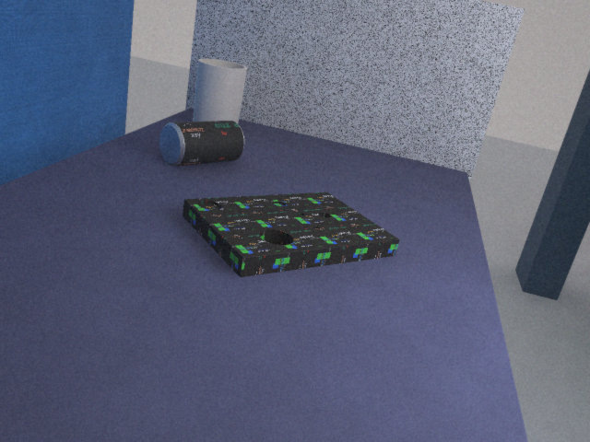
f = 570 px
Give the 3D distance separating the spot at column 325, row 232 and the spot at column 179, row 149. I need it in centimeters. 29 cm.
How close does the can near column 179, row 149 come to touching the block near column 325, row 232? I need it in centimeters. 15 cm.
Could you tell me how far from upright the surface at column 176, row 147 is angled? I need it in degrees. 0 deg.
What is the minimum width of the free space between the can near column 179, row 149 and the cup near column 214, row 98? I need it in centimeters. 12 cm.
